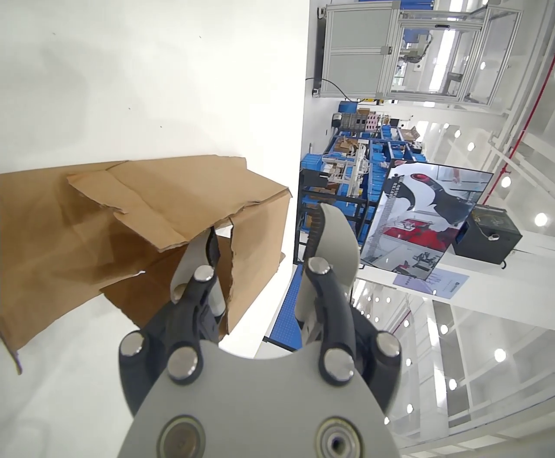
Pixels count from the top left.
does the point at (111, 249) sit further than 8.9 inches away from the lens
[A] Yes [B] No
[B]

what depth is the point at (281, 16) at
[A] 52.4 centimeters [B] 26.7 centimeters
[B]

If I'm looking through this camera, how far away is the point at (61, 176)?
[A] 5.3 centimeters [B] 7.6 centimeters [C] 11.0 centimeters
[C]

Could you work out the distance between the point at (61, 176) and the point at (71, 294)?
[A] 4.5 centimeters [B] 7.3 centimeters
[B]

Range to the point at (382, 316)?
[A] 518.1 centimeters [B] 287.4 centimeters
[A]

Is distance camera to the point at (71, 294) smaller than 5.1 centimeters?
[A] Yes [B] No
[B]

